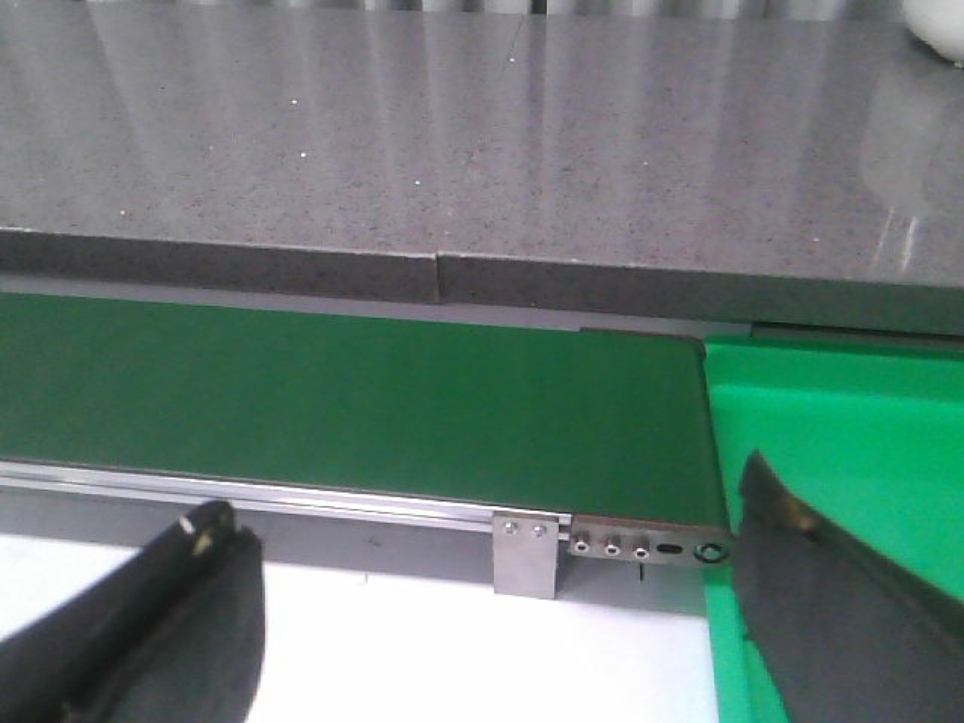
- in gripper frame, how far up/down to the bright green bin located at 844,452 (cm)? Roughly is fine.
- 17 cm down.
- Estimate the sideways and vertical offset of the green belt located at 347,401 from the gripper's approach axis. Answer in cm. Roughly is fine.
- 8 cm left, 11 cm down.
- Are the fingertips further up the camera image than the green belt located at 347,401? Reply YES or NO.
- NO.
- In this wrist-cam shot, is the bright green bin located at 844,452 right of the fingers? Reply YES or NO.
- YES.
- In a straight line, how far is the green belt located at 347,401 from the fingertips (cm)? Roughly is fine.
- Roughly 33 cm.
